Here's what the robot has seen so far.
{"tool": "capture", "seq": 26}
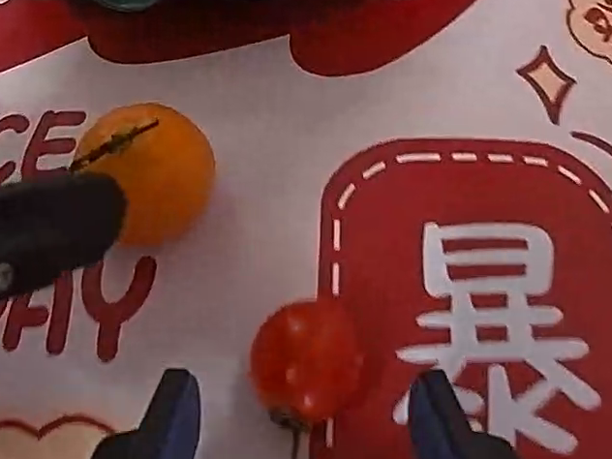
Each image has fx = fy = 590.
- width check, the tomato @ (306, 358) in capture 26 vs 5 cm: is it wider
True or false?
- False.
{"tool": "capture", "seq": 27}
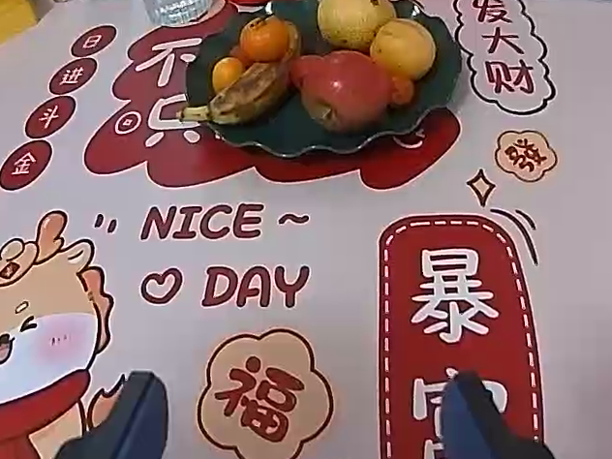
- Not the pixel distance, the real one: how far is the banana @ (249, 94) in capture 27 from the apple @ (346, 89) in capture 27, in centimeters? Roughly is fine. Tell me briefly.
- About 8 cm.
